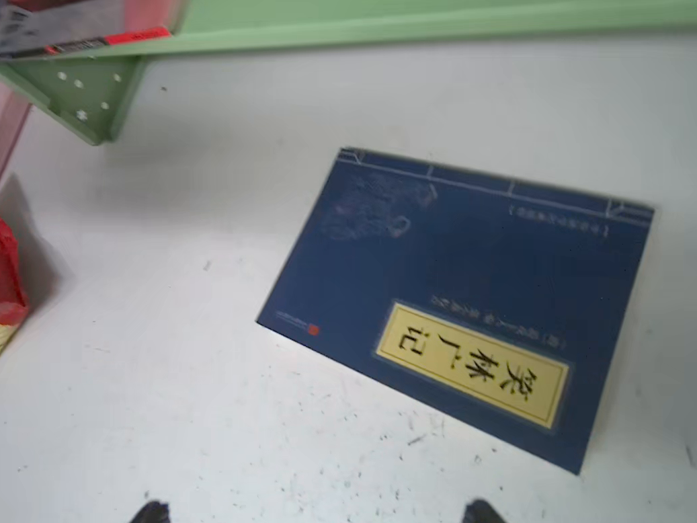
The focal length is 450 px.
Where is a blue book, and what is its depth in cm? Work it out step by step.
Pixel: (455, 280)
Endpoints: (315, 203), (616, 342)
Size in pixels = √((616 − 315)² + (342 − 203)²) = 332 px
Physical size ≈ 18.6 cm
Depth = focal length × physical size ÷ size in pixels = 450 × 18.6 ÷ 332 = 25.2 cm
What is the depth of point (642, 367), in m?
0.22
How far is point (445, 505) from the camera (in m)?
0.23
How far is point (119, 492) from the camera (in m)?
0.31
